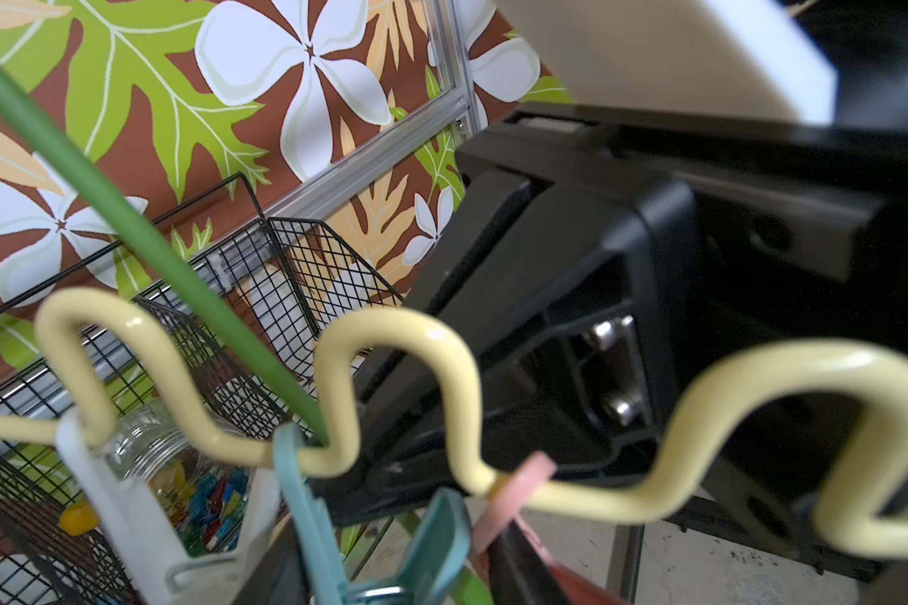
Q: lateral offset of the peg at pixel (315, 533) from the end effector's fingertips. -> Left 0.017 m
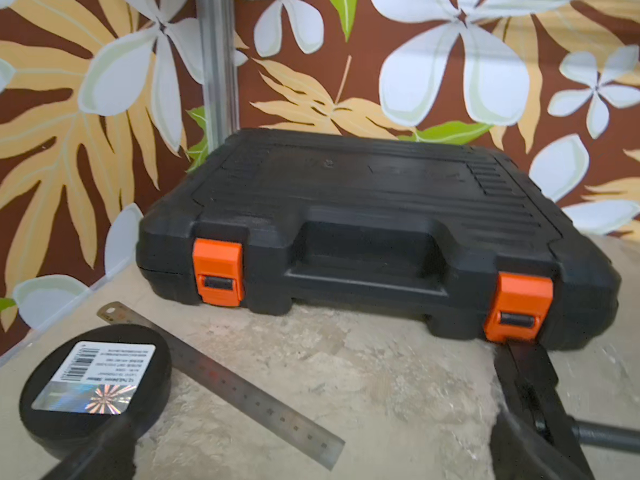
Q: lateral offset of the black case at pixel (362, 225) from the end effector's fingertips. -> Right 0.037 m
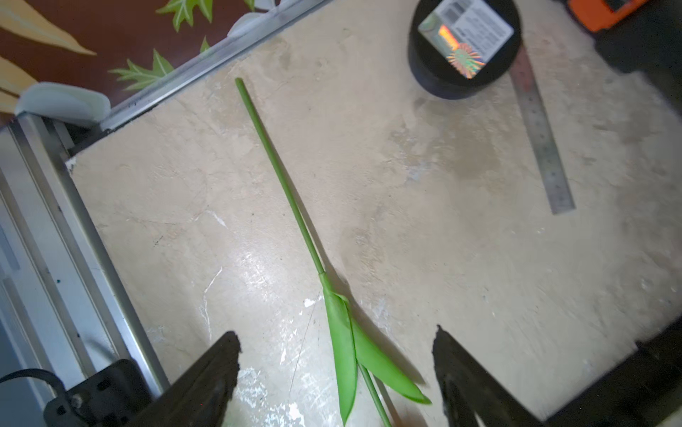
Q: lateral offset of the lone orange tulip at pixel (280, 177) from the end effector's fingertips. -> Left 0.047 m
